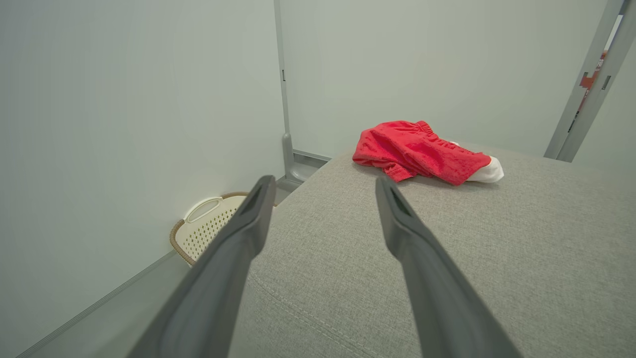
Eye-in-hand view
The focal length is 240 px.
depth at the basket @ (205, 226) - 645 mm
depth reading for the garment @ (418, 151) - 357 mm
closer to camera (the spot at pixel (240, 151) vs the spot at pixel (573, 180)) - the spot at pixel (573, 180)
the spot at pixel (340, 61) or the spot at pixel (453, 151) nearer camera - the spot at pixel (453, 151)
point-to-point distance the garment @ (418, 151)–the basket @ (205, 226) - 561 mm
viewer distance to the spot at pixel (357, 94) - 889 mm
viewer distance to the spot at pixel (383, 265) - 254 mm
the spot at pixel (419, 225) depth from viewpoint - 78 mm
